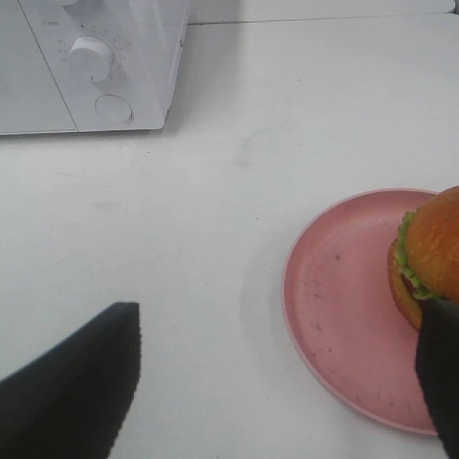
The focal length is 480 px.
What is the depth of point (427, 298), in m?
0.322
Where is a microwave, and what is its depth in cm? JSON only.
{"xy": [63, 66], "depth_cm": 45.6}
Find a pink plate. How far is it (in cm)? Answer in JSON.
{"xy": [352, 337], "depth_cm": 36.2}
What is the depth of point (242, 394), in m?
0.345
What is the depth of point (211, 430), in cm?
33.0
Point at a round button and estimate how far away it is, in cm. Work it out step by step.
Position in the image: (91, 56)
Edge pixels: (82, 76), (100, 40)
Size in the image = √((100 − 82)² + (76 − 40)²) = 40 px
Actual size ≈ 3.8 cm
Distance = focal length × actual size ÷ size in the image = 480 × 3.8 ÷ 40 = 45.6 cm
